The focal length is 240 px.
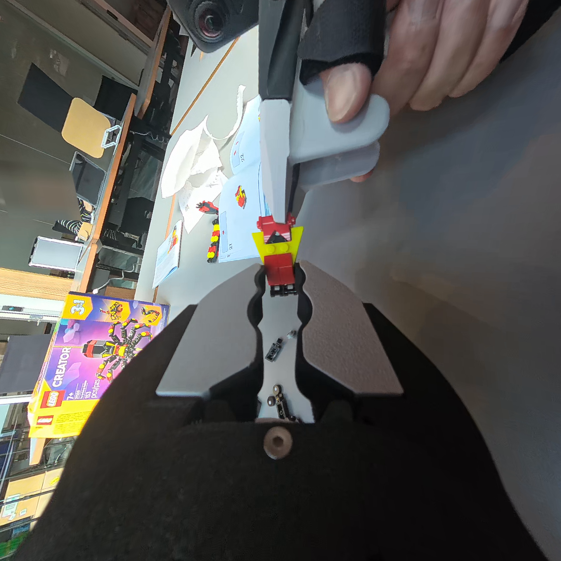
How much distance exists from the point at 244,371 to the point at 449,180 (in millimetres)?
165

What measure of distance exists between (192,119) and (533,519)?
777mm

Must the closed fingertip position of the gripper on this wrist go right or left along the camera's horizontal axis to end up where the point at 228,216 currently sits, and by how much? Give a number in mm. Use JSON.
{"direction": "left", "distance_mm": 68}

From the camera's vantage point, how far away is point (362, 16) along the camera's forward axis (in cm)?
9.0

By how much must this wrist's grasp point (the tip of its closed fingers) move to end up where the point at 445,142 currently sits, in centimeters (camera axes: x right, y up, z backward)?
(10.7, 8.0, -0.9)

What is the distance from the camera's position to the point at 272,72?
104 millimetres

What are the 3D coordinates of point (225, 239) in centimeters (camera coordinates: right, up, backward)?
(-7.5, 5.6, -31.7)

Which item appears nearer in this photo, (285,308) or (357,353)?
(357,353)

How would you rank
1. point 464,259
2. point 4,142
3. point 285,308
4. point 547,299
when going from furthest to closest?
1. point 4,142
2. point 285,308
3. point 464,259
4. point 547,299

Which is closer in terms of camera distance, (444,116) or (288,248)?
(288,248)

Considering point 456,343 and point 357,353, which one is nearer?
point 357,353

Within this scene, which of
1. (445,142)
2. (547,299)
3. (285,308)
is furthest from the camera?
(285,308)

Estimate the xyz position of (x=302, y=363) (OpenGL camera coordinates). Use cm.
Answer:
(0.7, -2.5, -7.2)

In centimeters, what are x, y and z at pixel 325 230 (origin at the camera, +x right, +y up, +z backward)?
(4.0, 4.4, -20.7)

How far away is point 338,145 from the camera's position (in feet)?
0.36

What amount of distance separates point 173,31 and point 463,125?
125.19 inches

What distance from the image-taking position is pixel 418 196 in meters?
0.16

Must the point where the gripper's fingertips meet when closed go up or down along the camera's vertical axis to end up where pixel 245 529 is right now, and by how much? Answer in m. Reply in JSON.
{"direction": "down", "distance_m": 0.050}

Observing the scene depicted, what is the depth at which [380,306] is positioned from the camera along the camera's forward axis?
0.16 m

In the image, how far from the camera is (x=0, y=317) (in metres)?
2.71

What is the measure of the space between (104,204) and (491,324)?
6.606ft

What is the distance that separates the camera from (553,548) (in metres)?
0.09

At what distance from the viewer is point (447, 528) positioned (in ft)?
0.13

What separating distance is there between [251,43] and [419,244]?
1.686 feet

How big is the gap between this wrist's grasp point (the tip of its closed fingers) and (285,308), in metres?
0.09

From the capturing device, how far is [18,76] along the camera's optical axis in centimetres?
309.1

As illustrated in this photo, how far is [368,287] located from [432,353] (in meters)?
0.06
